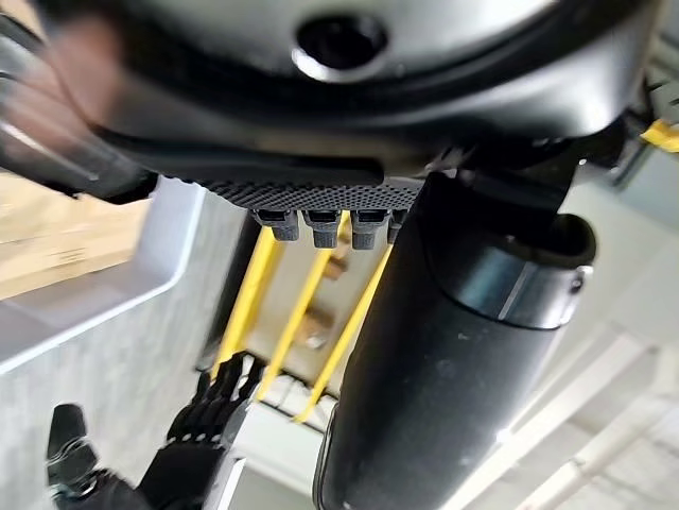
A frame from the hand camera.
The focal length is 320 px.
What depth would a depth sensor at the camera report for the surface at (502, 322) (centimeters)? Leave out the unit.
5.7
When you look at this photo, can you tell me which of the two, the surface at (549, 23) or the surface at (9, 218), is positioned farther away from the camera that took it?
surface at (9, 218)
Where along the depth axis is the surface at (86, 139), counting from the camera (centimeters)? Leave out the unit.
39.2
Which sits in front relative to the camera, the surface at (20, 84) or the surface at (46, 218)?
surface at (20, 84)
How far away does the surface at (399, 340) sit from the point where this was shot (centimeters)? Leave out the unit.
6.5
